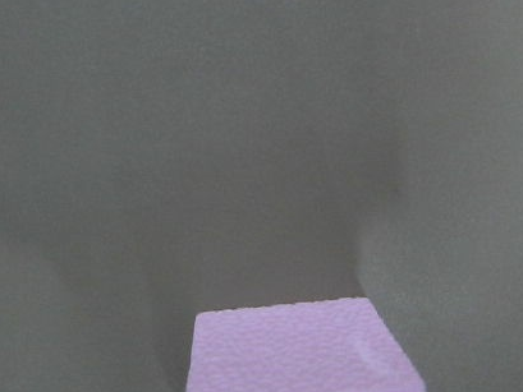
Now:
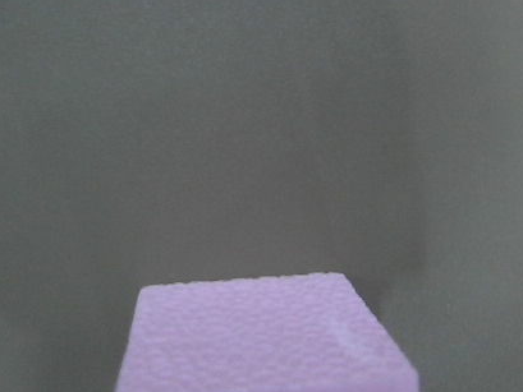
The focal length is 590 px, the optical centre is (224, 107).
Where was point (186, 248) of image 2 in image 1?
[228, 281]
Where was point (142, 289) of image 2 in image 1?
[198, 315]
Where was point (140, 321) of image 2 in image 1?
[194, 346]
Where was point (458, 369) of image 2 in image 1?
[467, 379]
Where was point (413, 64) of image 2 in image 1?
[415, 120]
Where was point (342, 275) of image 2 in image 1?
[366, 299]
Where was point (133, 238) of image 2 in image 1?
[184, 274]
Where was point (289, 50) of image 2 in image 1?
[308, 113]
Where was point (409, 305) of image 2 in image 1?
[422, 325]
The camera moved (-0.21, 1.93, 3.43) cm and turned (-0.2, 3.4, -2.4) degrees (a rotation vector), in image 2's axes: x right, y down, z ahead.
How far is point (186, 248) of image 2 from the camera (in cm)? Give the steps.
Same point in image 1: (228, 281)
Lens distortion: small
With the camera's turn undone = (228, 281) rotated by (0.2, -3.4, 2.4) degrees = (186, 278)
Disparity in y = 278 - 248 = 30 px
Pixels from centre = 278 - 107 = 171 px
Depth = (focal length * move down - pixels from centre * move ahead) / disparity = (590 * 1.93 - 171 * 3.43) / 30 = (1138.7 - 586.53) / 30 = 552.17 / 30 = 18.4 cm
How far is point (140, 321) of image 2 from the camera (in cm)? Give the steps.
Same point in image 1: (194, 346)
Lens distortion: small
With the camera's turn undone = (194, 346) rotated by (0.2, -3.4, 2.4) degrees = (149, 343)
Disparity in y = 343 - 321 = 22 px
Pixels from centre = 343 - 107 = 236 px
Depth = (focal length * move down - pixels from centre * move ahead) / disparity = (590 * 1.93 - 236 * 3.43) / 22 = (1138.7 - 809.48) / 22 = 329.22 / 22 = 15.0 cm
